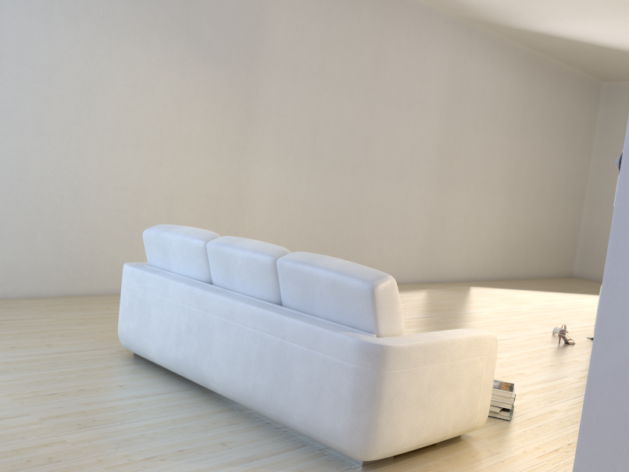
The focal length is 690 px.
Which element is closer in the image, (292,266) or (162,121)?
(292,266)

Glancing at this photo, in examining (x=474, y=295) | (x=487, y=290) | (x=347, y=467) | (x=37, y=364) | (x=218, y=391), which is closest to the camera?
(x=347, y=467)

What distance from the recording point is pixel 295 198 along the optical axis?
7.62 meters

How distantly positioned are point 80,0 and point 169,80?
103 cm

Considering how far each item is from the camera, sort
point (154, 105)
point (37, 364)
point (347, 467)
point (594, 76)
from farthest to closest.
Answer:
point (594, 76), point (154, 105), point (37, 364), point (347, 467)

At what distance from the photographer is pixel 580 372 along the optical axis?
17.2ft

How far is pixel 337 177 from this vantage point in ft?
26.4

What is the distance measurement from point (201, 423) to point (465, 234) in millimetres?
7434

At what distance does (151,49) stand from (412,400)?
436cm

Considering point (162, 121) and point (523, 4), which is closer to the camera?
point (162, 121)

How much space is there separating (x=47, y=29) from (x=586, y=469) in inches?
198

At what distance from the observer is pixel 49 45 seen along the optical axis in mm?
5506

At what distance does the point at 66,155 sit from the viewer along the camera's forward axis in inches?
225

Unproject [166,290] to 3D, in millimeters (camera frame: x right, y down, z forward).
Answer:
(-836, 306, 3887)

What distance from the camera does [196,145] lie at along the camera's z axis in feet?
21.7

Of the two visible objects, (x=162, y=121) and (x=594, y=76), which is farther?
(x=594, y=76)

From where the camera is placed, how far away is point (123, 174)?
20.1 ft

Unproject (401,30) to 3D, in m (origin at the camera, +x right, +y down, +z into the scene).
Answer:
(1.05, -2.50, 8.49)

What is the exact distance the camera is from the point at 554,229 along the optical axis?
12.1 m

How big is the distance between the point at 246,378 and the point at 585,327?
16.9 ft

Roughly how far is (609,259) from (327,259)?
1.36 meters

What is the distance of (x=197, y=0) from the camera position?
21.0 feet

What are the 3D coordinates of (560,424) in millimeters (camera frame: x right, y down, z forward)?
(1390, 1066, 3902)
